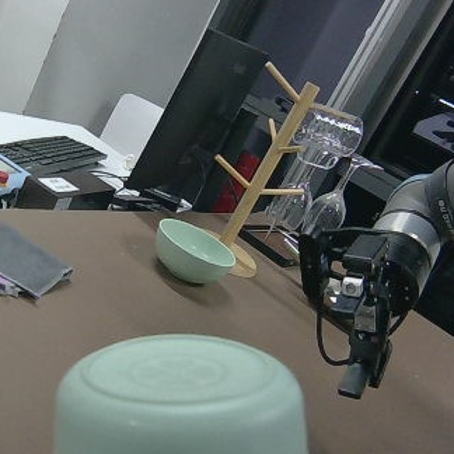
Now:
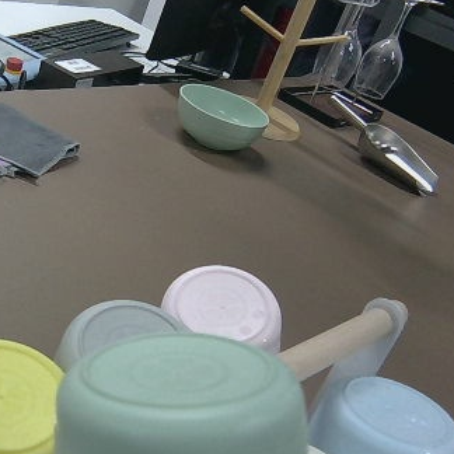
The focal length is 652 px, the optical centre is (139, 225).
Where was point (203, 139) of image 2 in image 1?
[176, 271]
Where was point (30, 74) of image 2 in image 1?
[13, 188]
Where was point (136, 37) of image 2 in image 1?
[104, 157]
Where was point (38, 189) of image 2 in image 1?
[37, 310]
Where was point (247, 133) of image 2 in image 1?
[215, 270]
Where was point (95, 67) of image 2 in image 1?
[74, 188]
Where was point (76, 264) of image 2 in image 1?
hidden
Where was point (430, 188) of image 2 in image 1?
hidden
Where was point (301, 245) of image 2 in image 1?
hidden
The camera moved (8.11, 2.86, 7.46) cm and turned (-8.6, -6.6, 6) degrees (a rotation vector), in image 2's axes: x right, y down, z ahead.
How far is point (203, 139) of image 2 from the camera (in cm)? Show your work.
Same point in image 1: (176, 271)
Lens distortion: small
Without the rotation = (176, 271) rotated by (8.6, 6.6, -6) degrees = (252, 165)
Parallax in x = 252 - 203 = 49 px
Pixels from centre = 252 - 139 = 113 px
Depth = (focal length · move right - pixels from centre · move ahead) / parallax = (652 · 8.11 - 113 · 7.46) / 49 = (5287.72 - 842.98) / 49 = 4444.74 / 49 = 90.7 cm
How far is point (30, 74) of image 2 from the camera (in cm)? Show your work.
Same point in image 1: (13, 188)
Lens distortion: small
Without the rotation = (13, 188) rotated by (8.6, 6.6, -6) degrees = (80, 99)
Parallax in x = 80 - 30 = 50 px
Pixels from centre = 80 - 139 = -59 px
Depth = (focal length · move right - pixels from centre · move ahead) / parallax = (652 · 8.11 - (-59) · 7.46) / 50 = (5287.72 - (-440.14)) / 50 = 5727.86 / 50 = 114.6 cm
